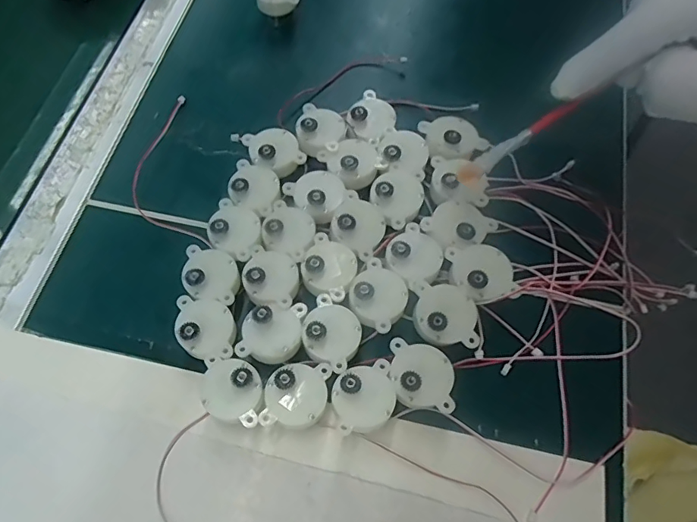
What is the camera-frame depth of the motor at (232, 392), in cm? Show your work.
Edges: (231, 357), (231, 423)
Real span parallel to the image plane ~ 3.5 cm
Apparent span = 423 - 357 = 66 px
Focal length ~ 480 px
Depth = focal length * real span / apparent span = 480 * 3.5 / 66 = 25.5 cm
